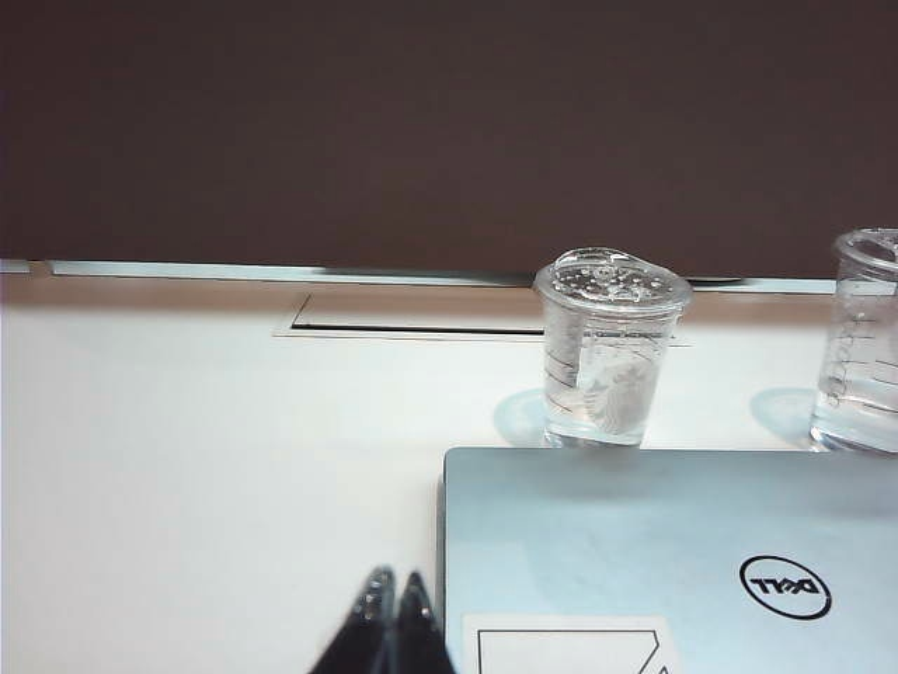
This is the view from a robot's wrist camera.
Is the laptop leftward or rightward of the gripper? right
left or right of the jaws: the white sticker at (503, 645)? right
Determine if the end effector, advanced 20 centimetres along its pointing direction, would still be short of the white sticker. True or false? false
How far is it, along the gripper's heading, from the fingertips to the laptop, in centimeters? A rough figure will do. 17
